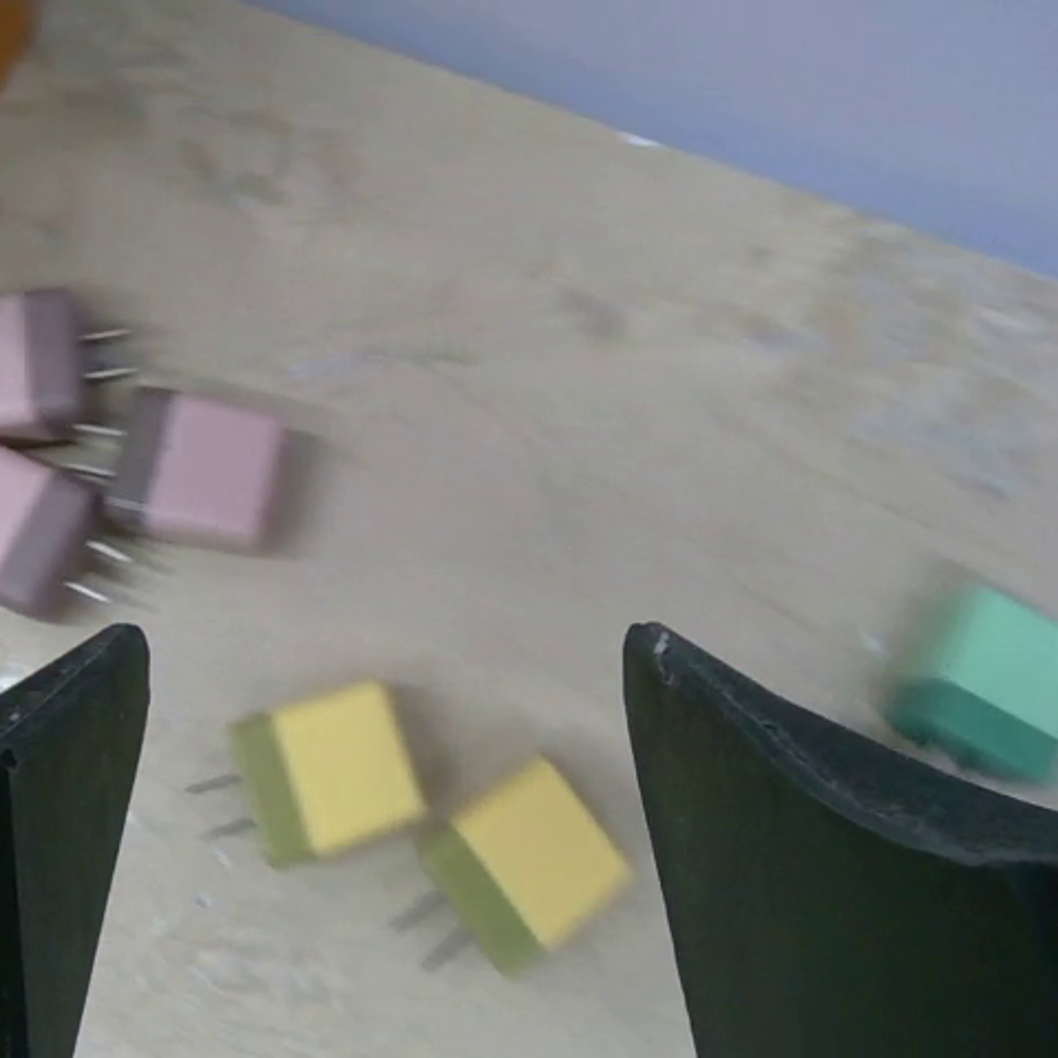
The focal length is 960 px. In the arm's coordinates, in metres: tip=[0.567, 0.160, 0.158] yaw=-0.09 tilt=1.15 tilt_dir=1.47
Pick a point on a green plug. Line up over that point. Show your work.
Green plug: at (992, 694)
Going straight down, the gripper lands at: (377, 706)
Gap right in the image ≈ 0.172 m
Gap up in the image ≈ 0.004 m
Image right, in the arm's axes = (cos(yaw), sin(yaw)) = (cos(-0.09), sin(-0.09)) = (0.996, -0.090)
Image up, in the arm's axes = (-sin(yaw), cos(yaw)) = (0.090, 0.996)
Move = gap right × image right + gap up × image up = 0.172 × (0.996, -0.090) + 0.004 × (0.090, 0.996) = (0.172, -0.011) m
New position = tip + move = (0.567, 0.160) + (0.172, -0.011) = (0.739, 0.149) m
Length of the move = √(0.172² + (-0.011)²) = 0.172 m
Already lined up (within 0.02 m)? 0.172 ≥ 0.02, so no
